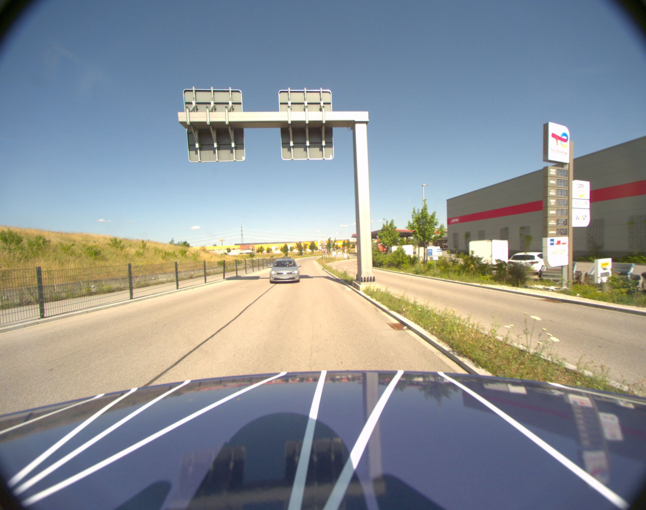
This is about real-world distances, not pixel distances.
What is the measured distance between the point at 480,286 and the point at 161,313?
1219 centimetres

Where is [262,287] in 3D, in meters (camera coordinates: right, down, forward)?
(-3.45, 1.65, 12.68)

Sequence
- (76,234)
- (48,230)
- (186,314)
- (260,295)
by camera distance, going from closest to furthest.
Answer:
(186,314) → (260,295) → (48,230) → (76,234)

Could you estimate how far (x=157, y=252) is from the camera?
2844cm

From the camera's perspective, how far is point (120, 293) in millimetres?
12582

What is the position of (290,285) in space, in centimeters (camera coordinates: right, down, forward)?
(-199, 161, 1333)

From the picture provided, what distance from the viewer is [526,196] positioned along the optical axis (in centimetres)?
2418

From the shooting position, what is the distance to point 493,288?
9.63 meters

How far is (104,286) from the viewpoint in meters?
12.0

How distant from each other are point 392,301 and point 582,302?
584cm

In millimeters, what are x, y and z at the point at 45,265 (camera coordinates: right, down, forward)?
(-15818, 446, 12890)

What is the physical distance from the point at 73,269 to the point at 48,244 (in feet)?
22.4

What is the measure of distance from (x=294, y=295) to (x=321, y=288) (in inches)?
86.8

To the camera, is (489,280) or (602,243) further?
(602,243)

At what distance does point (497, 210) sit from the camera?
27745 mm

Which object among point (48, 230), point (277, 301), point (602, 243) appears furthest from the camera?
point (48, 230)

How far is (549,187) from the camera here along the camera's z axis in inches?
329

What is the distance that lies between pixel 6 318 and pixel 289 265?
36.4 feet

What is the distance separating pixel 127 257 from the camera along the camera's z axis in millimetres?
21560

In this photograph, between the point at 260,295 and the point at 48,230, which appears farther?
the point at 48,230

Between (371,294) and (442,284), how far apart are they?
472 centimetres

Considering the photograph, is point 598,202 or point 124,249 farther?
point 124,249

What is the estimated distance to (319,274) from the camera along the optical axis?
20853 millimetres
